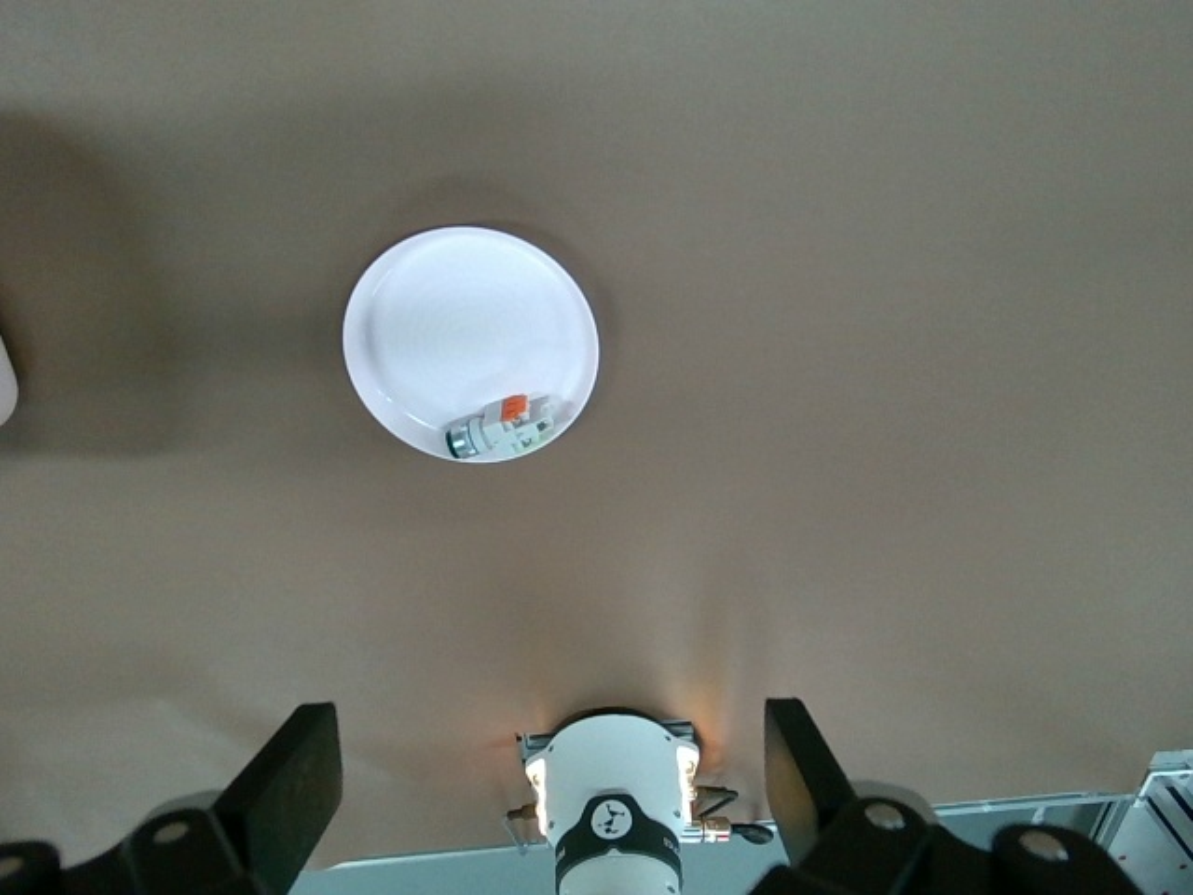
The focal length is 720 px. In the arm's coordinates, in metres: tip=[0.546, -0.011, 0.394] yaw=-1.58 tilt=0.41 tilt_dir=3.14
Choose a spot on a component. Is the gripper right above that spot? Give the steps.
Component: at (502, 427)
Where the gripper would land: (575, 252)
Offset right in the picture ~ -0.057 m
Offset up in the picture ~ -0.121 m
Picture right, in the arm's axes = (cos(yaw), sin(yaw)) = (cos(-1.58), sin(-1.58)) = (-0.009, -1.000)
Picture up, in the arm's axes = (-sin(yaw), cos(yaw)) = (1.000, -0.009)
Move = offset right * picture right + offset up * picture up = -0.057 * (-0.009, -1.000) + (-0.121) * (1.000, -0.009) = (-0.120, 0.058) m
New position = tip + move = (0.546, -0.011) + (-0.120, 0.058) = (0.426, 0.047) m
Distance to move = sqrt((-0.120)**2 + 0.058**2) = 0.133 m
Lined up (within 0.02 m)? 0.133 >= 0.02, so no
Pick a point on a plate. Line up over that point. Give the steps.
Plate: at (448, 316)
Where the gripper would land: (575, 252)
Offset right in the picture ~ -0.094 m
Offset up in the picture ~ -0.044 m
Picture right, in the arm's axes = (cos(yaw), sin(yaw)) = (cos(-1.58), sin(-1.58)) = (-0.009, -1.000)
Picture up, in the arm's axes = (-sin(yaw), cos(yaw)) = (1.000, -0.009)
Move = offset right * picture right + offset up * picture up = -0.094 * (-0.009, -1.000) + (-0.044) * (1.000, -0.009) = (-0.043, 0.094) m
New position = tip + move = (0.546, -0.011) + (-0.043, 0.094) = (0.503, 0.083) m
Distance to move = sqrt((-0.043)**2 + 0.094**2) = 0.103 m
Lined up to begin with (within 0.02 m)? 0.103 >= 0.02, so no
